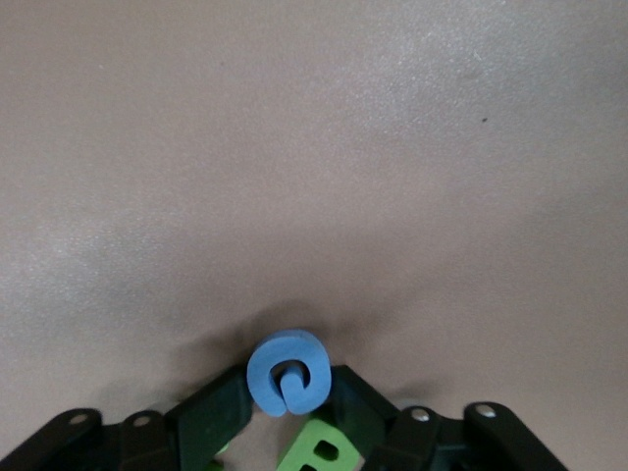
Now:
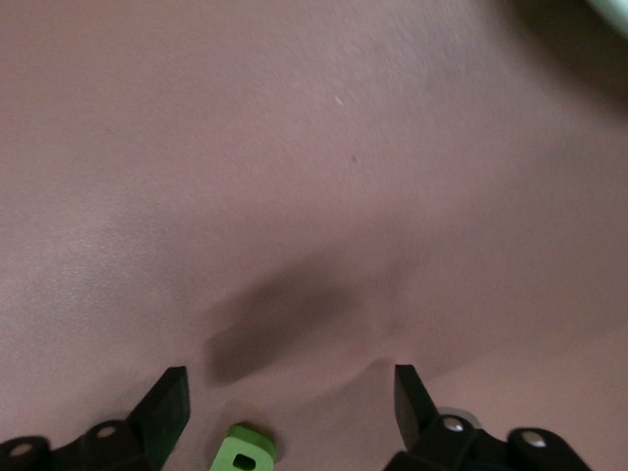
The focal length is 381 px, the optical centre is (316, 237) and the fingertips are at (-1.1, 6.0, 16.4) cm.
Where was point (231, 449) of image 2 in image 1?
[311, 436]
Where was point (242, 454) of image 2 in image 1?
[325, 440]
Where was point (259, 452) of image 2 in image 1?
[343, 442]
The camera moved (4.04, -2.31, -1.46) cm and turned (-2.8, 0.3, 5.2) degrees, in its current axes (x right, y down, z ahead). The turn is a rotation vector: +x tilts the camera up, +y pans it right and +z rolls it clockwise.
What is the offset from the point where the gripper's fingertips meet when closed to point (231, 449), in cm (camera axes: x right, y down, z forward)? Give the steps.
Same point in image 1: (311, 436)
Lens distortion: small
With the camera's turn undone = (311, 436) rotated by (2.8, -0.3, -5.2) degrees = (326, 413)
Disparity in x = 326 − 231 = 95 px
Pixels from centre = 326 − 316 = 10 px
Depth = (focal length × move right − pixels from centre × move ahead) ÷ disparity = (381 × 4.04 − 10 × (-1.46)) ÷ 95 = (1539.24 − (-14.6)) ÷ 95 = 1553.84 ÷ 95 = 16.4 cm
Right of the camera = (x − centre x) × depth ÷ focal length = (231 − 316) × 16.4 ÷ 381 = -3.7 cm
Down from the camera = (y − centre y) × depth ÷ focal length = (449 − 237) × 16.4 ÷ 381 = 9.1 cm
From the fingertips = (right, down, depth) − fingertips = (-3.7, 9.1, 16.4) − (-1.1, 6.0, 16.4) = (-2.6, 3.1, 0.0) cm
Is that point where the fingertips would close? no
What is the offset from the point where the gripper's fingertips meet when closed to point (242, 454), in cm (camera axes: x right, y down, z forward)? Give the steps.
Same point in image 1: (325, 440)
Lens distortion: small
With the camera's turn undone = (325, 440) rotated by (2.8, -0.3, -5.2) degrees = (340, 415)
Disparity in x = 340 − 242 = 98 px
Pixels from centre = 340 − 316 = 24 px
Depth = (focal length × move right − pixels from centre × move ahead) ÷ disparity = (381 × 4.04 − 24 × (-1.46)) ÷ 98 = (1539.24 − (-35.04)) ÷ 98 = 1574.28 ÷ 98 = 16.1 cm
Right of the camera = (x − centre x) × depth ÷ focal length = (242 − 316) × 16.1 ÷ 381 = -3.1 cm
Down from the camera = (y − centre y) × depth ÷ focal length = (454 − 237) × 16.1 ÷ 381 = 9.2 cm
From the fingertips = (right, down, depth) − fingertips = (-3.1, 9.2, 16.1) − (-1.1, 6.0, 16.4) = (-2.0, 3.2, -0.3) cm
Is that point where the fingertips would close? no
